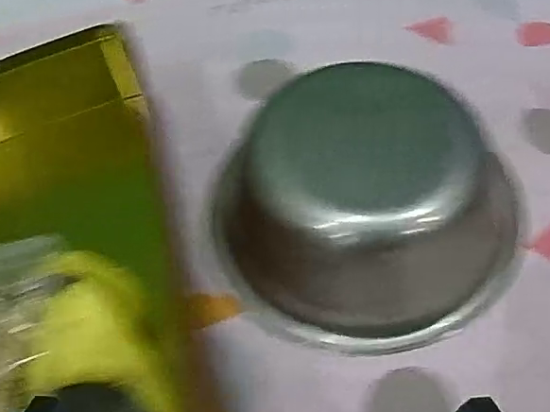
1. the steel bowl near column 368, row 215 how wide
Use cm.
10.5cm
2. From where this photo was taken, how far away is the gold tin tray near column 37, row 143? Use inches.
Approximately 11.0in.
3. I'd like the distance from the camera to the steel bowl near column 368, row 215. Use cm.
That's 18.3cm.
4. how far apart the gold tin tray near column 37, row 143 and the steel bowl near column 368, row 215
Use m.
roughly 0.182m
